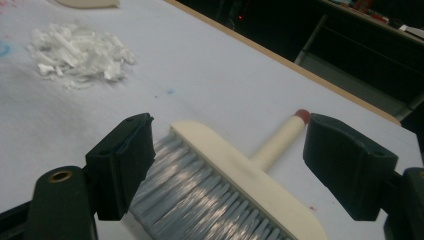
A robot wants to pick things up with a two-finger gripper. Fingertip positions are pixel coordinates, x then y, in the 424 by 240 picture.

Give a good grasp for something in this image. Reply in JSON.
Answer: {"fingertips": [[34, 52], [119, 49]]}

